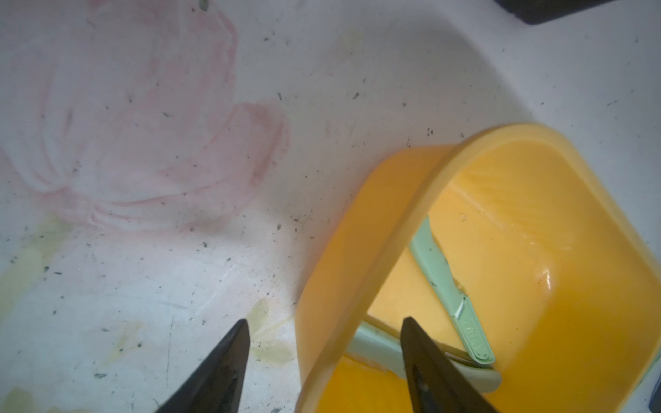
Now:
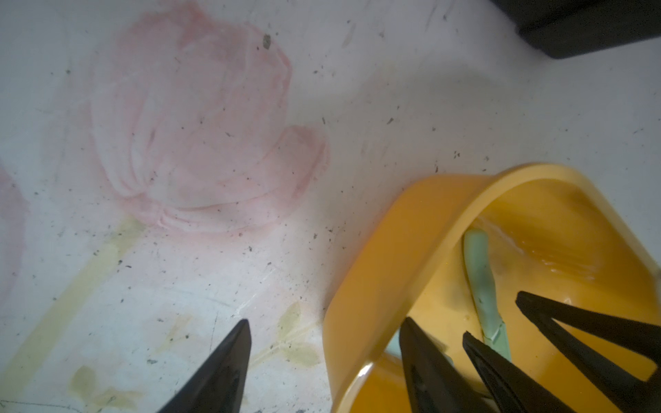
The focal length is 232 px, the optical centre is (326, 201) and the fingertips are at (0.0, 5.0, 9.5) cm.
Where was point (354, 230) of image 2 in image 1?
[322, 218]
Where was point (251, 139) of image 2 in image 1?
[195, 119]
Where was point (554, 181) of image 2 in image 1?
[530, 143]
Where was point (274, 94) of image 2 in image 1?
[219, 65]
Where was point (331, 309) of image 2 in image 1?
[301, 303]
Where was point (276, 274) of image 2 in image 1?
[237, 270]
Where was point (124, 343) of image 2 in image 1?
[63, 359]
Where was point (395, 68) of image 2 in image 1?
[359, 35]
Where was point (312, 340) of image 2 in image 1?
[283, 337]
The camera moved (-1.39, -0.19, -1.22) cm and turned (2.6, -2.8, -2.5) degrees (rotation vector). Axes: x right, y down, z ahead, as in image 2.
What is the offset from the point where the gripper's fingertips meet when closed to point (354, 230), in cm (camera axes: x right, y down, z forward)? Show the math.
In image 1: (322, 218)
Lens distortion: small
Corrected for the turn = (322, 218) rotated by (-2.6, 2.8, 2.5) degrees = (332, 229)
Disparity in x = 332 − 354 = -22 px
Pixels from centre = 332 − 326 = 6 px
Depth = (focal length × move right − pixels from centre × move ahead) / disparity = (232 × (-1.39) − 6 × (-1.22)) / (-22) = (-322.48 − (-7.32)) / (-22) = -315.16 / (-22) = 14.3 cm
Right of the camera = (x − centre x) × depth / focal length = (354 − 326) × 14.3 / 232 = 1.7 cm
Down from the camera = (y − centre y) × depth / focal length = (230 − 201) × 14.3 / 232 = 1.8 cm
Offset = (right, down, depth) − fingertips = (1.7, 1.8, 14.3) − (0.0, 5.0, 9.5) = (1.7, -3.2, 4.8) cm
Between the fingers? no
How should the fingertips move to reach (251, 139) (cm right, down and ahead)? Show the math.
In image 1: (195, 119)
Lens distortion: small
Corrected for the turn = (195, 119) rotated by (-2.6, 2.8, 2.5) degrees = (215, 127)
Disparity in x = 215 − 251 = -36 px
Pixels from centre = 215 − 326 = -111 px
Depth = (focal length × move right − pixels from centre × move ahead) / disparity = (232 × (-1.39) − (-111) × (-1.22)) / (-36) = (-322.48 − 135.42) / (-36) = -457.9 / (-36) = 12.7 cm
Right of the camera ≈ -4.1 cm
Down from the camera ≈ -3.2 cm
Offset = (right, down, depth) − fingertips = (-4.1, -3.2, 12.7) − (0.0, 5.0, 9.5) = (-4.1, -8.2, 3.2) cm
Between the fingers? no
